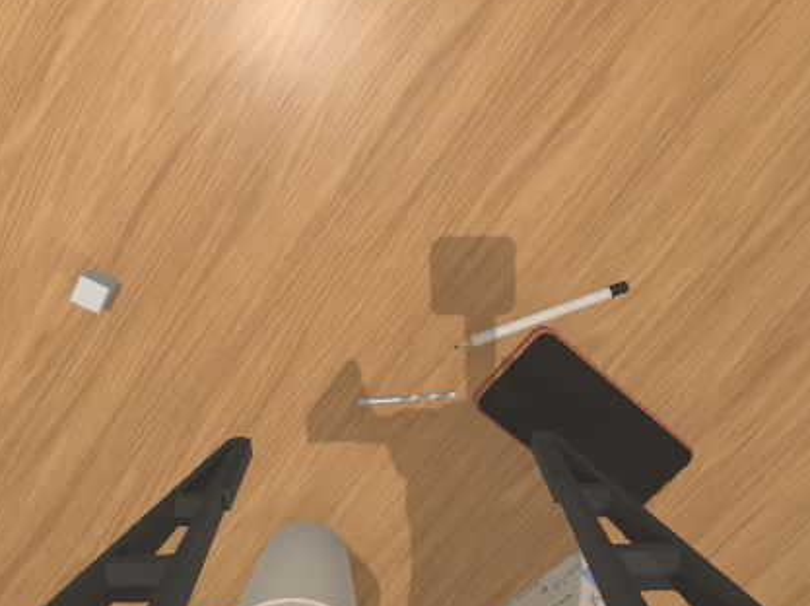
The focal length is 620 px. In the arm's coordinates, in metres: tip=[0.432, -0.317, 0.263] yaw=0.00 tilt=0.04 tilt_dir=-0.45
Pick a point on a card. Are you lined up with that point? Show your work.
Card: at (556, 601)
Where the gripper would land: (376, 265)
Gap right in the picture ≈ 0.128 m
Gap up in the picture ≈ -0.261 m
Picture right, in the arm's axes = (cos(yaw), sin(yaw)) = (cos(0.00), sin(0.00)) = (1.000, 0.000)
Picture up, in the arm's axes = (-sin(yaw), cos(yaw)) = (0.000, 1.000)
Move = gap right × picture right + gap up × picture up = 0.128 × (1.000, 0.000) + (-0.261) × (0.000, 1.000) = (0.128, -0.261) m
Target = tip + move = (0.432, -0.317) + (0.128, -0.261) = (0.560, -0.578) m
Distance to move = √(0.128² + (-0.261)²) = 0.291 m
Lined up (within 0.02 m)? 0.291 ≥ 0.02, so no
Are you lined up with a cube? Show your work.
Cube: at (94, 290)
Where the gripper would land: (376, 265)
Gap right in the picture ≈ -0.165 m
Gap up in the picture ≈ -0.005 m
Picture right, in the arm's axes = (cos(yaw), sin(yaw)) = (cos(0.00), sin(0.00)) = (1.000, 0.000)
Picture up, in the arm's axes = (-sin(yaw), cos(yaw)) = (0.000, 1.000)
Move = gap right × picture right + gap up × picture up = -0.165 × (1.000, 0.000) + (-0.005) × (0.000, 1.000) = (-0.165, -0.005) m
Target = tip + move = (0.432, -0.317) + (-0.165, -0.005) = (0.267, -0.322) m
Distance to move = √((-0.165)² + (-0.005)²) = 0.165 m
Lined up (within 0.02 m)? 0.165 ≥ 0.02, so no
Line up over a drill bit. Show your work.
Drill bit: at (401, 399)
Where the gripper would land: (376, 265)
Gap right in the picture ≈ 0.014 m
Gap up in the picture ≈ -0.088 m
Picture right, in the arm's axes = (cos(yaw), sin(yaw)) = (cos(0.00), sin(0.00)) = (1.000, 0.000)
Picture up, in the arm's axes = (-sin(yaw), cos(yaw)) = (0.000, 1.000)
Move = gap right × picture right + gap up × picture up = 0.014 × (1.000, 0.000) + (-0.088) × (0.000, 1.000) = (0.014, -0.088) m
Target = tip + move = (0.432, -0.317) + (0.014, -0.088) = (0.446, -0.405) m
Distance to move = √(0.014² + (-0.088)²) = 0.089 m
Already lined up (within 0.02 m)? 0.089 ≥ 0.02, so no
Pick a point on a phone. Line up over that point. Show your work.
Phone: at (581, 414)
Where the gripper would land: (376, 265)
Gap right in the picture ≈ 0.133 m
Gap up in the picture ≈ -0.102 m
Picture right, in the arm's axes = (cos(yaw), sin(yaw)) = (cos(0.00), sin(0.00)) = (1.000, 0.000)
Picture up, in the arm's axes = (-sin(yaw), cos(yaw)) = (0.000, 1.000)
Move = gap right × picture right + gap up × picture up = 0.133 × (1.000, 0.000) + (-0.102) × (0.000, 1.000) = (0.133, -0.102) m
Target = tip + move = (0.432, -0.317) + (0.133, -0.102) = (0.565, -0.419) m
Distance to move = √(0.133² + (-0.102)²) = 0.168 m
Already lined up (within 0.02 m)? 0.168 ≥ 0.02, so no
